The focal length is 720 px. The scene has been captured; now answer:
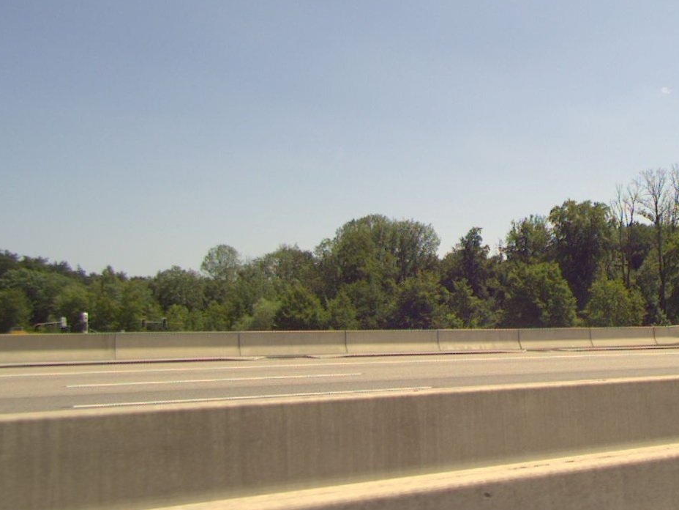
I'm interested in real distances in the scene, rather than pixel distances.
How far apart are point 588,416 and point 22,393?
6.52 m

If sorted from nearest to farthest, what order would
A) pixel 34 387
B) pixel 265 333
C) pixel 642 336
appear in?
pixel 34 387, pixel 265 333, pixel 642 336

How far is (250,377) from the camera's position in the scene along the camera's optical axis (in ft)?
48.2

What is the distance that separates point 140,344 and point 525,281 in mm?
71599

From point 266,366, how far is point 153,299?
8.50 metres

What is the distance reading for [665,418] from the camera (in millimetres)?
4978

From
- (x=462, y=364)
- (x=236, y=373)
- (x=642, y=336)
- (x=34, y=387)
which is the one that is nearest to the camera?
(x=34, y=387)

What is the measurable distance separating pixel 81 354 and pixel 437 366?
9.55 meters

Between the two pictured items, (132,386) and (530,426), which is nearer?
(530,426)

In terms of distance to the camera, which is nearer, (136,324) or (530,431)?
(530,431)

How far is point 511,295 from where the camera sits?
7678cm

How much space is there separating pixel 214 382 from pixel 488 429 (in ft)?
33.2

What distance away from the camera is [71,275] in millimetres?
9273

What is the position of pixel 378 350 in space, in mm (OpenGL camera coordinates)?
(1338, -3040, -23904)

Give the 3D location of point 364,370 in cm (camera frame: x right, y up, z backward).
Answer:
(61, -249, -1628)

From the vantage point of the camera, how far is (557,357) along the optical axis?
64.4ft

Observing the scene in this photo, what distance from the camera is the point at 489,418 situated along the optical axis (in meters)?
4.50

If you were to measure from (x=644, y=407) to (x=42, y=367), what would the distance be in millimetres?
6691

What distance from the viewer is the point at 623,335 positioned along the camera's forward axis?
94.4ft

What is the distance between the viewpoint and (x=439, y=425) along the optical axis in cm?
435

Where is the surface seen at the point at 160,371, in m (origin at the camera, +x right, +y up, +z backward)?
(-2.12, -1.37, -9.35)

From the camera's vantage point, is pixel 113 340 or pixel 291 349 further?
pixel 291 349

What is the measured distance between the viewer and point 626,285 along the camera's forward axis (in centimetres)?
7130
